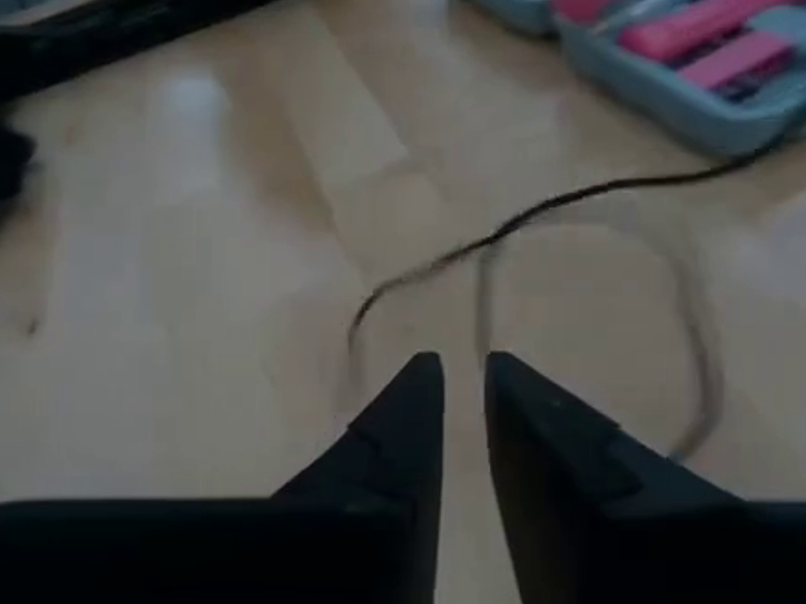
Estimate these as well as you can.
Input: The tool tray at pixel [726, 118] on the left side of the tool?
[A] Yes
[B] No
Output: B
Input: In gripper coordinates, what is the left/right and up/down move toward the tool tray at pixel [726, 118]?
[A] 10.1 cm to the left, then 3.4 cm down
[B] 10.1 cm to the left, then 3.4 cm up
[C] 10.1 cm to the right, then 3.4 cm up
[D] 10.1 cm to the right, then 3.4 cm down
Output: C
